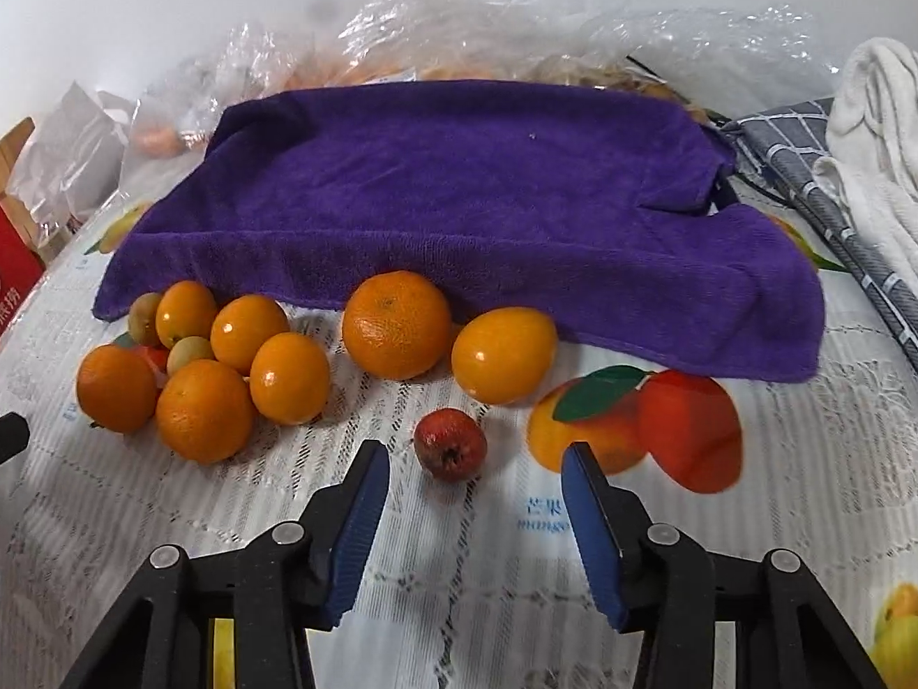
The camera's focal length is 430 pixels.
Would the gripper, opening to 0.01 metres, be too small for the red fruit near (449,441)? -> yes
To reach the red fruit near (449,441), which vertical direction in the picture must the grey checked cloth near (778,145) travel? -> down
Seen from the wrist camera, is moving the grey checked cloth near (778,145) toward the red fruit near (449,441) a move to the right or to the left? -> left
